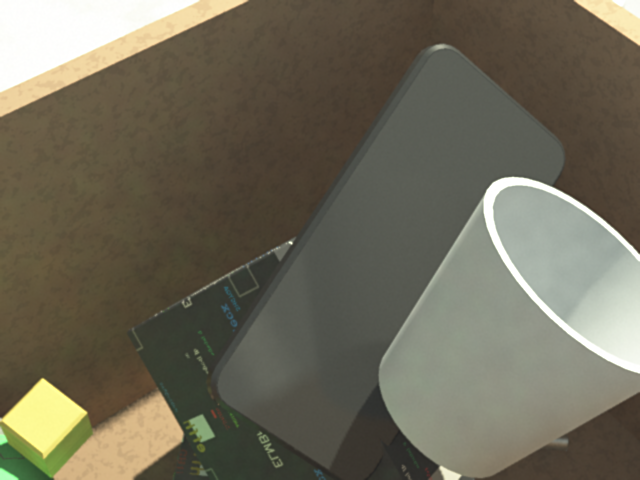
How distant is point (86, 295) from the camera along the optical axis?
48.4 cm

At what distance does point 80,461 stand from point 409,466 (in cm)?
21.1

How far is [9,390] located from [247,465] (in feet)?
0.42

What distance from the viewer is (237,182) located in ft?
1.64

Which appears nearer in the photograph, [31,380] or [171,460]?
[31,380]

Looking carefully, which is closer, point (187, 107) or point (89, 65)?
point (89, 65)

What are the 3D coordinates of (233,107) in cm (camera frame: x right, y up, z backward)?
(-3.7, 5.7, -46.6)

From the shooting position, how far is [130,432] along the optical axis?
21.75 inches

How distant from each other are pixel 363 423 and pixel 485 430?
0.06 m

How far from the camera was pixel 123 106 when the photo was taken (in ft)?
1.39

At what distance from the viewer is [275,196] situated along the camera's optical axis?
0.53 metres

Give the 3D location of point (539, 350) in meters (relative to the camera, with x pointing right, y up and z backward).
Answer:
(0.064, -0.032, -0.313)

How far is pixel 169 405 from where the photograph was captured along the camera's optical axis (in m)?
0.45

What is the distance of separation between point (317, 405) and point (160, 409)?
0.20 metres

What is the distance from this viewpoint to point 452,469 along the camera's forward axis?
0.36 metres

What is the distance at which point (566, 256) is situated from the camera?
37.7 centimetres

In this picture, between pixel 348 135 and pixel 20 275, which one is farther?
pixel 348 135

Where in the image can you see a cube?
(46, 428)
